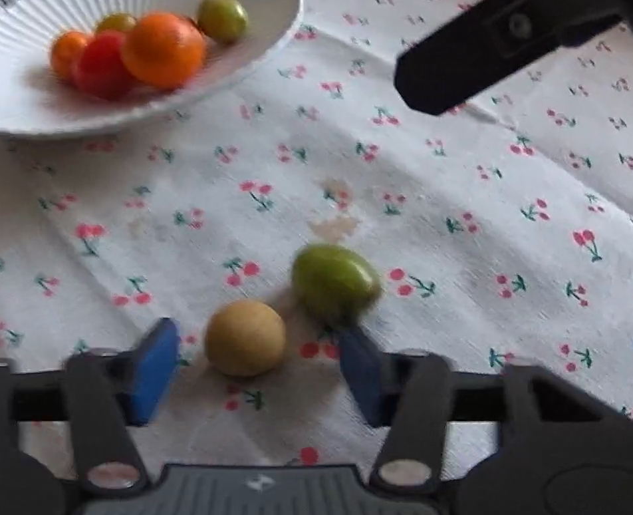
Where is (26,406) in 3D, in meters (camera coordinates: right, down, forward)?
(-0.055, 0.030, 0.082)

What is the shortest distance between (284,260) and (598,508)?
160mm

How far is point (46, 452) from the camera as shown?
14.3 centimetres

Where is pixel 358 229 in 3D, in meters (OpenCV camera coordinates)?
(0.018, -0.012, 0.210)

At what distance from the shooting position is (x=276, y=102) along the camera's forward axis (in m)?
0.26

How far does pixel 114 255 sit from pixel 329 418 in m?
0.11

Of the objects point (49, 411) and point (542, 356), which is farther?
point (542, 356)

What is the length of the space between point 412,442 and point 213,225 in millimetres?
155

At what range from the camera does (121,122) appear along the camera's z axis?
0.19 meters

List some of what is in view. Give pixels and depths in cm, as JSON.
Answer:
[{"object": "cherry cloth", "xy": [530, 190], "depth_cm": 22.4}, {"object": "brown fruit", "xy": [243, 339], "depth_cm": 15.8}, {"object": "bowl", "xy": [12, 85], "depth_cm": 23.6}, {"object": "green fruit", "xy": [336, 283], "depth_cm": 16.9}]

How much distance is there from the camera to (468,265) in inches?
7.82

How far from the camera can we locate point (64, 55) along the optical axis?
0.788 feet

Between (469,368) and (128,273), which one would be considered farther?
(128,273)

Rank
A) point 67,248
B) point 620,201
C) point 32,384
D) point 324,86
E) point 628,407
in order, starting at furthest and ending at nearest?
point 324,86 → point 620,201 → point 67,248 → point 628,407 → point 32,384

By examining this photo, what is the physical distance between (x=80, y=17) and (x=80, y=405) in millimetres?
312

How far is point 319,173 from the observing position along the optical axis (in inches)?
9.01

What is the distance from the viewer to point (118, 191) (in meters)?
0.22

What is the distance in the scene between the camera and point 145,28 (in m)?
0.21
